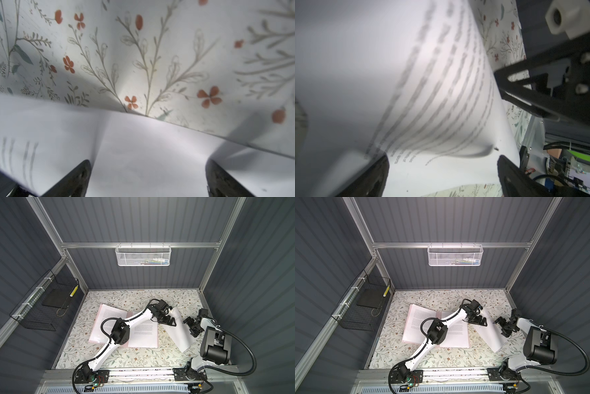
Along the gripper's forward direction, how far do the fingertips have left to the cloth at x=150, y=53?
The cloth at x=150, y=53 is 2.4 cm ahead.
to point at the cloth at x=150, y=53 how must the gripper move in left right and up down
0.2 cm right and 7.9 cm up, then it's aligned.
